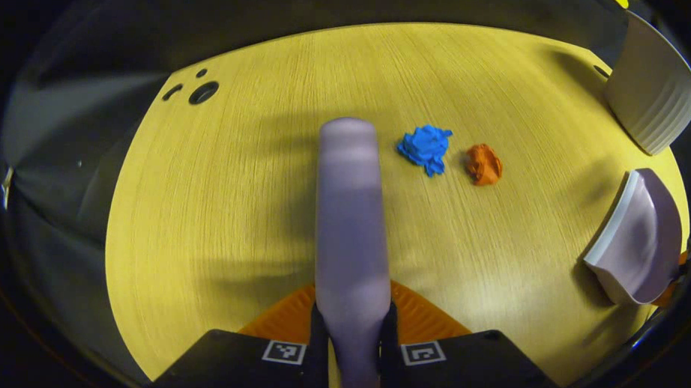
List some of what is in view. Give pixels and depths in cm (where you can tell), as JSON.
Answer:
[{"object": "dustpan", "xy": [636, 239]}, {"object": "broom", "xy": [351, 201], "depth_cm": 11.6}, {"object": "orange wad", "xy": [484, 164], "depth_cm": 18.0}, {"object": "blue paper wad", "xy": [426, 147]}, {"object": "ribbed white bin", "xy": [651, 93]}, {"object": "desk", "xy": [224, 201], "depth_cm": 20.2}]

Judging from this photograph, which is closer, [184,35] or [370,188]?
[370,188]

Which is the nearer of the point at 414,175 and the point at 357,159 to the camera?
the point at 357,159

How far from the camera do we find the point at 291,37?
1.028 ft

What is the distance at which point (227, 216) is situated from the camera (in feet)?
0.645

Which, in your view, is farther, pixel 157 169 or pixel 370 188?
pixel 157 169

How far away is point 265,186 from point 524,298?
252 mm

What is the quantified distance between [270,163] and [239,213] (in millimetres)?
59

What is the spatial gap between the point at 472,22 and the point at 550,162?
0.342 meters

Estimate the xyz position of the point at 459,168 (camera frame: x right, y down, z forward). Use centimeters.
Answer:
(9.9, -2.4, 19.1)

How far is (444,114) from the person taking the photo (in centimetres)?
21.5

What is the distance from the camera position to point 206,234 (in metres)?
0.191

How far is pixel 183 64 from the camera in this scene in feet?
1.036

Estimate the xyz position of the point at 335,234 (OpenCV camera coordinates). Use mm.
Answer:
(-5, 22, 111)

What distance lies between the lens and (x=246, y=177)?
0.209m

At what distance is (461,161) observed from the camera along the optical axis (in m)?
0.193

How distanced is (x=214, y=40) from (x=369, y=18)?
0.273 meters

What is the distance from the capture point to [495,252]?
0.159m
